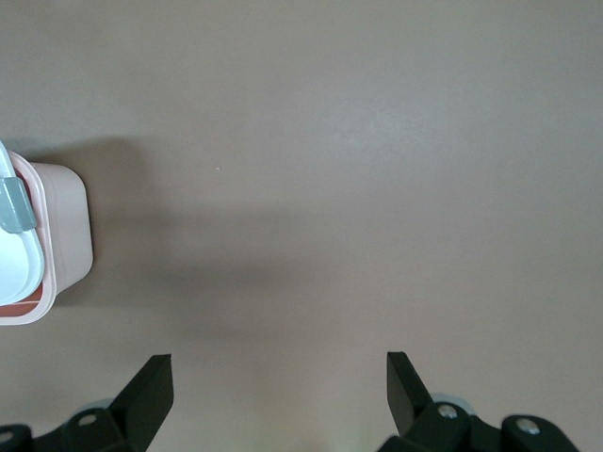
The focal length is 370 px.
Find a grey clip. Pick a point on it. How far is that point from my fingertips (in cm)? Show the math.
Where the fingertips would meet: pixel (279, 360), depth ≈ 16.4 cm
Grey clip: pixel (16, 205), depth ≈ 43.7 cm
Forward = object depth − fingertip depth = 43.7 − 16.4 = 27.3 cm
Right of the fingertips ≈ -33.7 cm
Down from the fingertips ≈ -8.6 cm
Total distance = √(forward² + right² + down²) = √(27.3² + (-33.7)² + (-8.6)²) = 44.2 cm
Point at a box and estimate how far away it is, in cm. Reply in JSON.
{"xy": [53, 236], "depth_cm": 48.0}
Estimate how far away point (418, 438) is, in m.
0.094
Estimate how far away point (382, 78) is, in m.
0.547
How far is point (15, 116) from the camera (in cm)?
57.8
